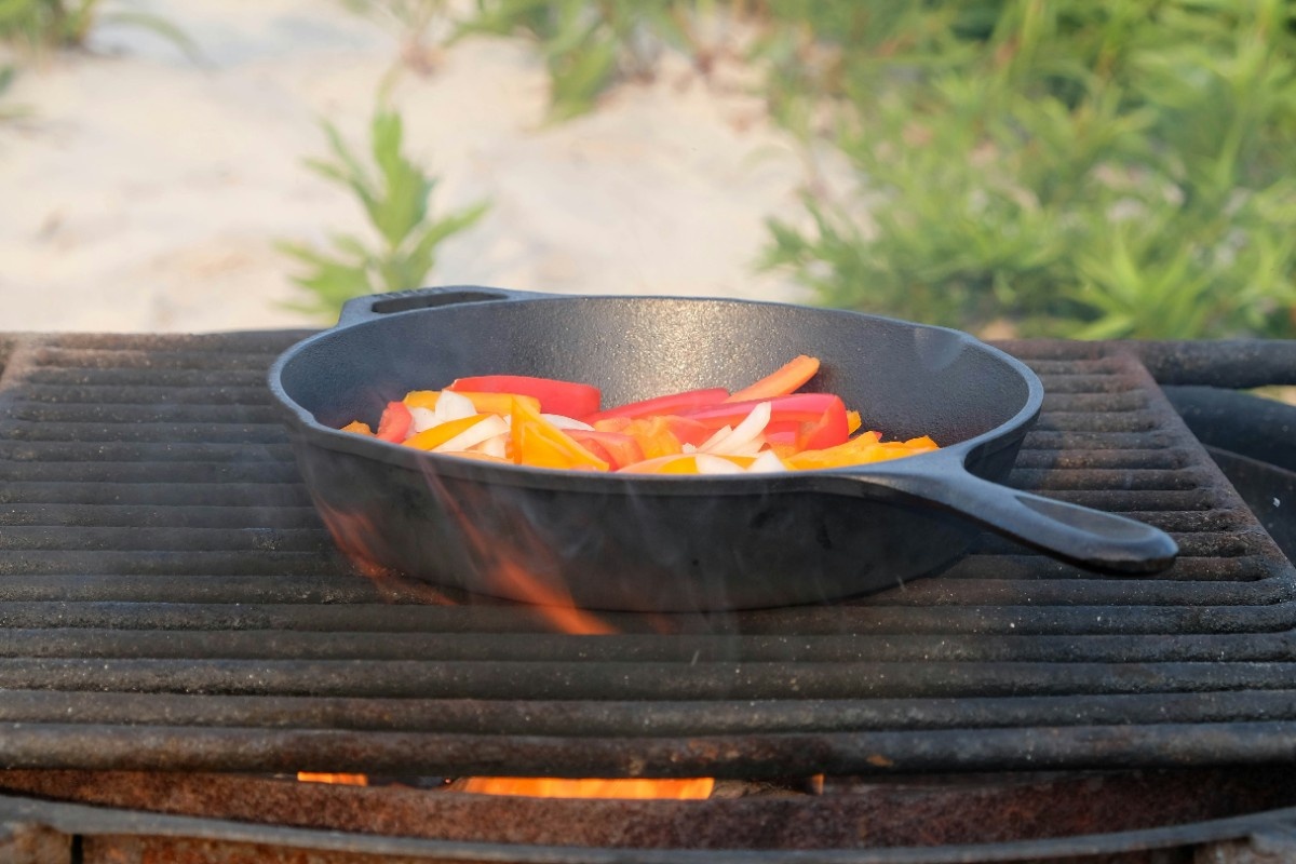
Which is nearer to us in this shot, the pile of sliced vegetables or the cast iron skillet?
cast iron skillet

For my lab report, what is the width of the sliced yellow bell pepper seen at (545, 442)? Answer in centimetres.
1.8

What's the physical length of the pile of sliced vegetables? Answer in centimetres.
24.1

